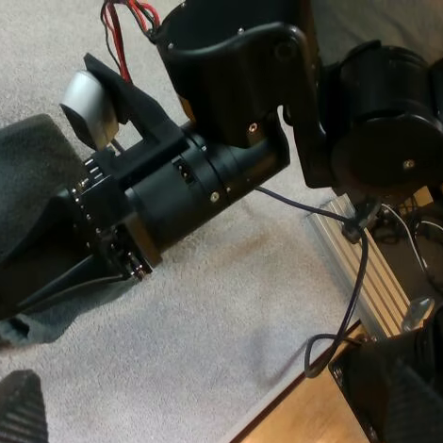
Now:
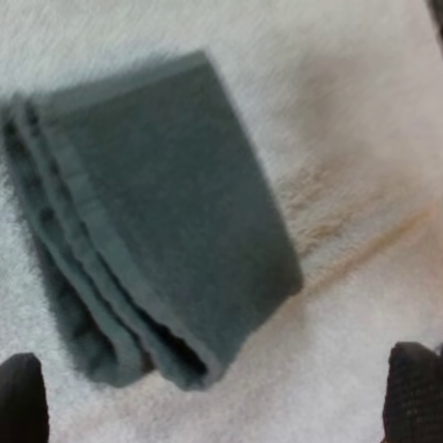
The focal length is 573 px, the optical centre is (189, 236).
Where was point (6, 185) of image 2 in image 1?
out of view
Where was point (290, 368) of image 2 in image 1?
[151, 348]
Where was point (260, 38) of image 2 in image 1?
hidden
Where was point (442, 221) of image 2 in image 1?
[299, 235]
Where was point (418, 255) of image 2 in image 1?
[277, 262]
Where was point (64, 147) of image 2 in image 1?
out of view
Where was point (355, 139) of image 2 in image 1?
hidden
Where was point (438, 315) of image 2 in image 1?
[306, 310]
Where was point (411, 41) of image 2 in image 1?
hidden
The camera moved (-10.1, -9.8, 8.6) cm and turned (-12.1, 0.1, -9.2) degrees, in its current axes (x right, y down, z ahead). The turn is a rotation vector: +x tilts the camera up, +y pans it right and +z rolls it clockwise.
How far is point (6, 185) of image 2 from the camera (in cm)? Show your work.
Same point in image 1: out of view, so can't triangulate
Estimated depth ≈ 26.7 cm
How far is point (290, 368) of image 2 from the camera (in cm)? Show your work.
Same point in image 1: (151, 348)
Lens distortion: small
With the camera's turn undone = (151, 348) rotated by (12.1, -0.1, 9.2) degrees = (143, 219)
Shift in y = 219 - 368 = -149 px
Pixels from centre = 219 - 236 = -17 px
Depth = (focal length × move down - pixels from centre × move ahead) / shift = (573 × (-9.8) - (-17) × 8.6) / (-149) = (-5615.4 - (-146.2)) / (-149) = -5469.2 / (-149) = 36.7 cm
